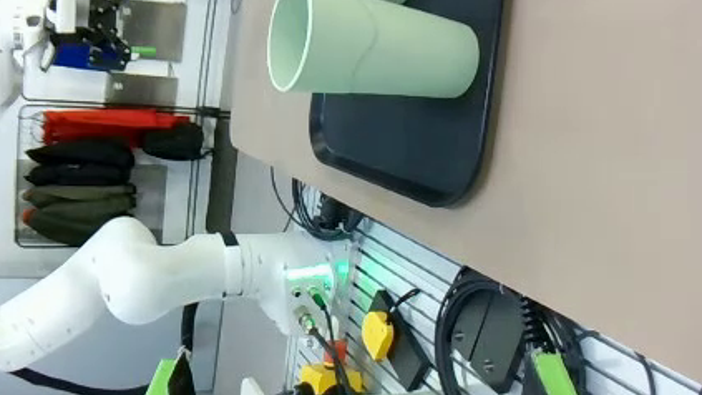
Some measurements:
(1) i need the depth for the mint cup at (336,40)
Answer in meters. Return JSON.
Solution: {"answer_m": 0.414}
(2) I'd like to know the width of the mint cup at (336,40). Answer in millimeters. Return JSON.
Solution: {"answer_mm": 72}
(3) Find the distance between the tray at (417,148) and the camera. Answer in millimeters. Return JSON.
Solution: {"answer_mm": 566}
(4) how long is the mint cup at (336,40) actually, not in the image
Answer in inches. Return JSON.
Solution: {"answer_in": 6.8}
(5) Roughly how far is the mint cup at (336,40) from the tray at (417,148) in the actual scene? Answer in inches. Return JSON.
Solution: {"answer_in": 7.1}
